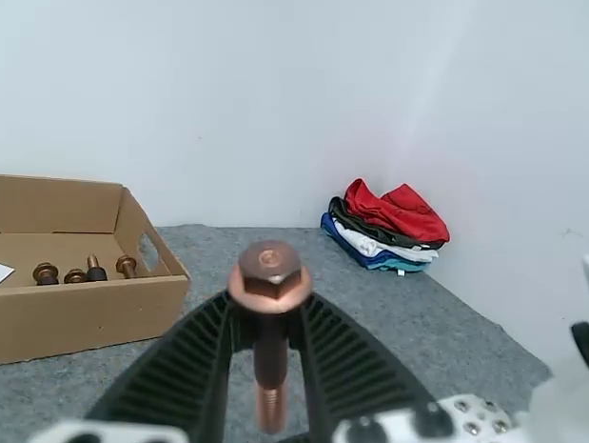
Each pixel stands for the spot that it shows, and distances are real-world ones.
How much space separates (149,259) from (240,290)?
0.389 metres

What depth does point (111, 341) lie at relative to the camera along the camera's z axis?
367mm

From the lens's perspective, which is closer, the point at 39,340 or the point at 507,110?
the point at 39,340

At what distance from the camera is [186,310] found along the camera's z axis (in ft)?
1.464

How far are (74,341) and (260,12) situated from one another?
0.412 meters

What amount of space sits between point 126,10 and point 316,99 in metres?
0.289

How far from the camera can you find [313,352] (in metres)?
0.099

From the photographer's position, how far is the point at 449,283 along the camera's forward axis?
76.3 centimetres

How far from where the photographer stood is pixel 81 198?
1.560ft

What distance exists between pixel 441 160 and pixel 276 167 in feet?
1.020

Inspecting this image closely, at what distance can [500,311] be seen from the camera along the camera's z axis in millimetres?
696

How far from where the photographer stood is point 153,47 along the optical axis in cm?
46.8

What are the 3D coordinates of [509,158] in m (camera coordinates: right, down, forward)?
(0.338, -0.099, 0.679)

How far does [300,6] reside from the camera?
546 mm

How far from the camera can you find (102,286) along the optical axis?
332mm

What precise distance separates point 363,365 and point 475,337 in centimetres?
60.6

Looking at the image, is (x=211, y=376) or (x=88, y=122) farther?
(x=88, y=122)

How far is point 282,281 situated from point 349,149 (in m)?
0.646

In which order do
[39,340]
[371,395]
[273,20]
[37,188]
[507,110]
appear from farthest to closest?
[507,110]
[273,20]
[37,188]
[39,340]
[371,395]

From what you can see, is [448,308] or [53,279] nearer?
[53,279]

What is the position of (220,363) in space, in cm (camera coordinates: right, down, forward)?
(-1.7, 3.3, 9.9)

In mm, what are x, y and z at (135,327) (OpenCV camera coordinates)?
(-138, 92, 374)

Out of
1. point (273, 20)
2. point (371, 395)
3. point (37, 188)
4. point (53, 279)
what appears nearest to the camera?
point (371, 395)
